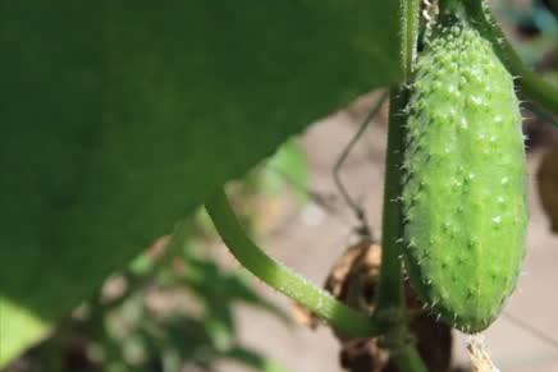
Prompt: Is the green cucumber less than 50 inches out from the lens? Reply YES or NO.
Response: YES

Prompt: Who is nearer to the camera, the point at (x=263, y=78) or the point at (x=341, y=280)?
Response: point at (x=263, y=78)

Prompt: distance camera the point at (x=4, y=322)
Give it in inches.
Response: 16.5

